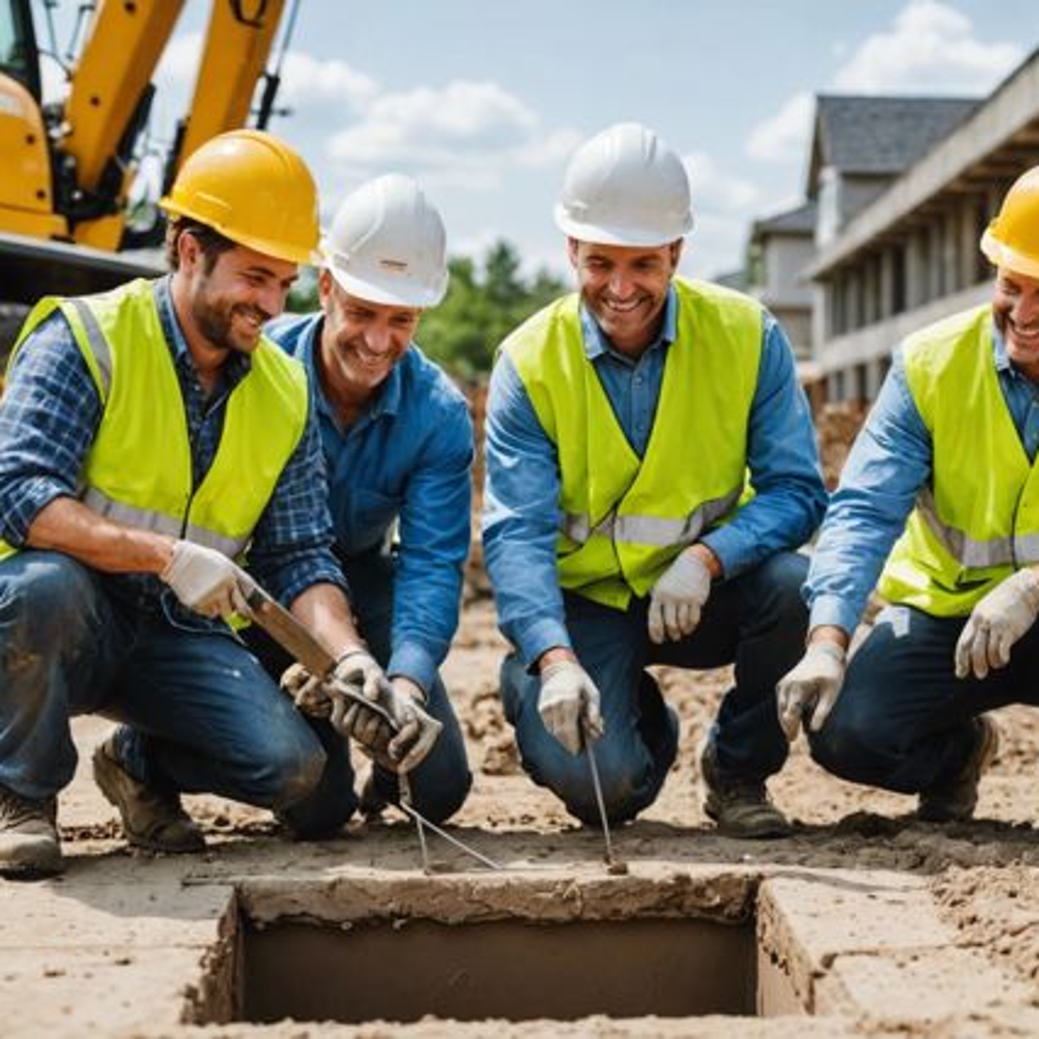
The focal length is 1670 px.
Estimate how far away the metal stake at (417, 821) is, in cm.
376.6
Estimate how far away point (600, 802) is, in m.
3.825
